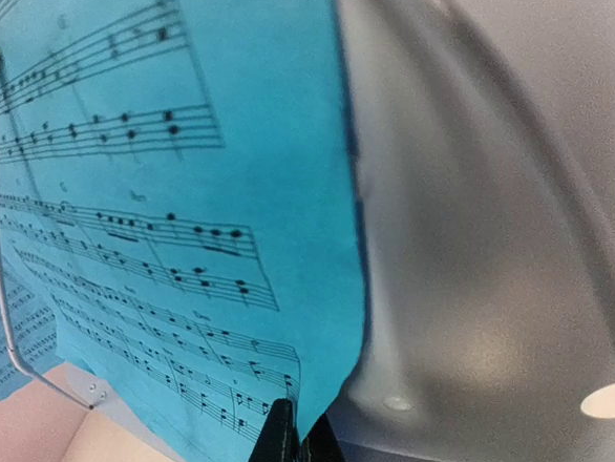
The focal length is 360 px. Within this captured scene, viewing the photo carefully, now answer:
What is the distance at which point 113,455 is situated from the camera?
595mm

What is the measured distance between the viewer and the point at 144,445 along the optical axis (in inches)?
23.53

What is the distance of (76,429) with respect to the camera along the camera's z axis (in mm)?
659

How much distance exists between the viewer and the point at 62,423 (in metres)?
0.629

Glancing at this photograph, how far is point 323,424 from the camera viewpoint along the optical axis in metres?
0.076

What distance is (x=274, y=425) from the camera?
7.7 centimetres

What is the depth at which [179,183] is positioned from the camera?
0.073m
